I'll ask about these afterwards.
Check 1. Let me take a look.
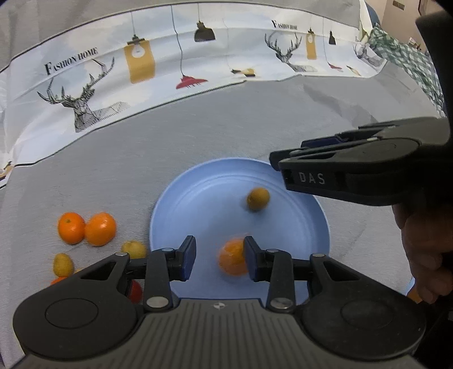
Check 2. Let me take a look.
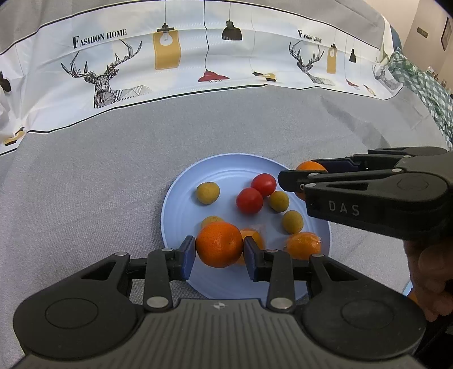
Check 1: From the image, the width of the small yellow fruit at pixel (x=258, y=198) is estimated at 3.1 cm.
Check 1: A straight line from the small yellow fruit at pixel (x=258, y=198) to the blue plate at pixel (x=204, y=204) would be 6.5 cm long.
